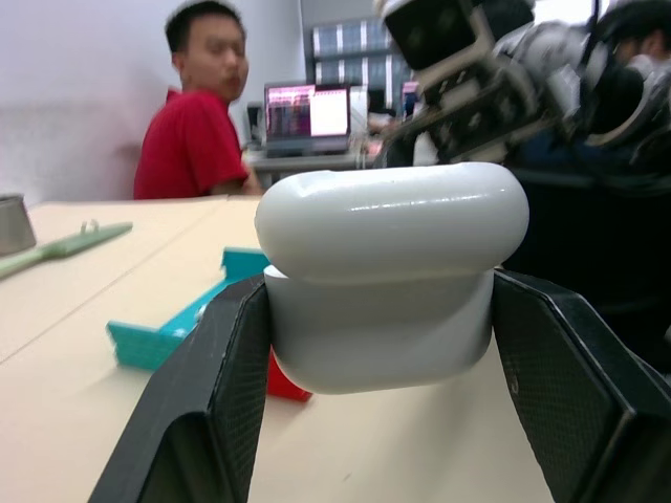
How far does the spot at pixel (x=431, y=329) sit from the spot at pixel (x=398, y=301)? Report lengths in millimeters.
10 mm
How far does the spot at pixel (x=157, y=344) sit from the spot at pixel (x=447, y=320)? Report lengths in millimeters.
266 mm
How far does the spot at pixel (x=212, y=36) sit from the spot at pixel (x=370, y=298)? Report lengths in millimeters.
1081 mm
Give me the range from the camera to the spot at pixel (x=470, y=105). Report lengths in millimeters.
229 mm
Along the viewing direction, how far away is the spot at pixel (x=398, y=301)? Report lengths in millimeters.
86 mm
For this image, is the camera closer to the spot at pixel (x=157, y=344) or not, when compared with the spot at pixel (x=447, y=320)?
No
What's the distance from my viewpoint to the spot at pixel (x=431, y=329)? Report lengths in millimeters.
88 mm
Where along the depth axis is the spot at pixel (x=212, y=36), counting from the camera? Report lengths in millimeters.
981 mm
